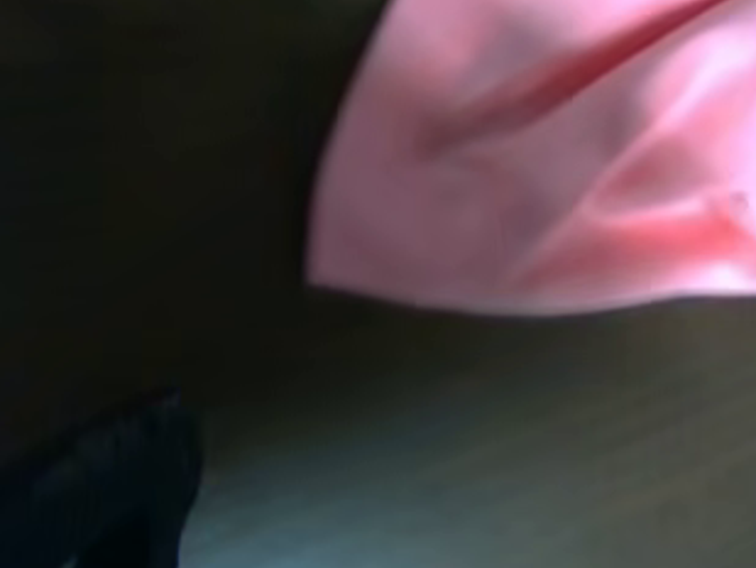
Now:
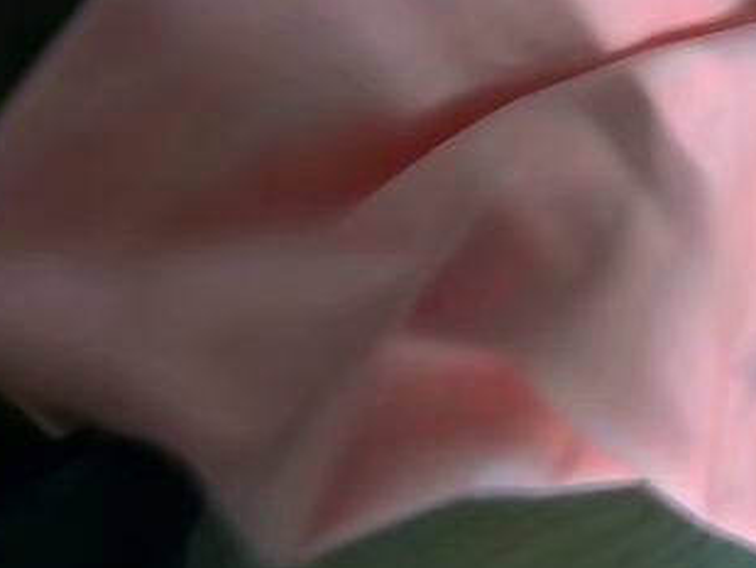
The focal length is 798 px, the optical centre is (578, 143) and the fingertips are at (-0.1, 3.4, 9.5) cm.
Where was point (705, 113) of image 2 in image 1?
out of view
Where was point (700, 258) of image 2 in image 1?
out of view
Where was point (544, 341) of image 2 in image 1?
[731, 186]
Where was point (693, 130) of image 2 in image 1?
out of view
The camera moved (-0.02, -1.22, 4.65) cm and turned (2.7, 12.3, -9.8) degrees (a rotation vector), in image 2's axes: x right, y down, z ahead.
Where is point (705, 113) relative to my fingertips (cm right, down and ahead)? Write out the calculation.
Match in image 1: out of view, so can't triangulate
Depth: about 15.6 cm
Right of the camera = (x - centre x) * depth / focal length = (705 - 578) * 15.6 / 798 = 2.5 cm
Down from the camera = (y - centre y) * depth / focal length = (113 - 143) * 15.6 / 798 = -0.6 cm
From the fingertips = (right, down, depth) - fingertips = (2.5, -0.6, 15.6) - (-0.1, 3.4, 9.5) = (2.6, -4.0, 6.1) cm
Between the fingers? no
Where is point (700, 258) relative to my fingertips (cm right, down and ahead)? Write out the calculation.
Match in image 1: out of view, so can't triangulate
Depth: about 15.2 cm
Right of the camera = (x - centre x) * depth / focal length = (700 - 578) * 15.2 / 798 = 2.3 cm
Down from the camera = (y - centre y) * depth / focal length = (258 - 143) * 15.2 / 798 = 2.2 cm
From the fingertips = (right, down, depth) - fingertips = (2.3, 2.2, 15.2) - (-0.1, 3.4, 9.5) = (2.4, -1.2, 5.7) cm
Between the fingers? no
